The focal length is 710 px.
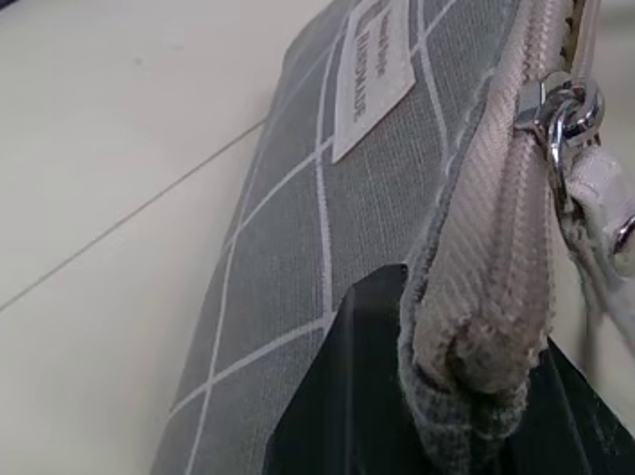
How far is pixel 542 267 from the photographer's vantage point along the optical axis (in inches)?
2.55

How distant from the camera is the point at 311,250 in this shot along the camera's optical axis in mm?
134

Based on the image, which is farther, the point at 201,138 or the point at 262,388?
the point at 201,138

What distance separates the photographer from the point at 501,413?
6.2cm

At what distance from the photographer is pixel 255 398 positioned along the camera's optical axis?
124 mm

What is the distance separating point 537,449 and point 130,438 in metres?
0.139

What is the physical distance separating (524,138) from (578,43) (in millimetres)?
30

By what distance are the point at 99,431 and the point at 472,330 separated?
0.147 m

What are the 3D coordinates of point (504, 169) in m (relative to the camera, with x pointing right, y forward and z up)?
(0.020, 0.074, 0.007)

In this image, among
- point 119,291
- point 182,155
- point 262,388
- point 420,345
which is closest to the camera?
point 420,345

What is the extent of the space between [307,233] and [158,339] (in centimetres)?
8.4

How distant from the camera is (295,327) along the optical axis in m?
0.124

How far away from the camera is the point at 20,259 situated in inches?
10.26

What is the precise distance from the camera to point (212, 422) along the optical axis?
134mm

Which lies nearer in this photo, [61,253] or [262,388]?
[262,388]

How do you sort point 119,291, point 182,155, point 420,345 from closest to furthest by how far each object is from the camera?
point 420,345 → point 119,291 → point 182,155

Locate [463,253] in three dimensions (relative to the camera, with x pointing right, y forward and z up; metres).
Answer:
(0.014, 0.066, -0.002)

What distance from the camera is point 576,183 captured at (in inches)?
3.23

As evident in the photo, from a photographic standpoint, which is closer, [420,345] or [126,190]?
[420,345]

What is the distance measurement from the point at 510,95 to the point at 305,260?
0.059m

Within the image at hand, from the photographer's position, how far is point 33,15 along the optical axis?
48.9 centimetres

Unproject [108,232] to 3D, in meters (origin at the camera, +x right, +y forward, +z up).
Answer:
(-0.074, 0.256, 0.002)
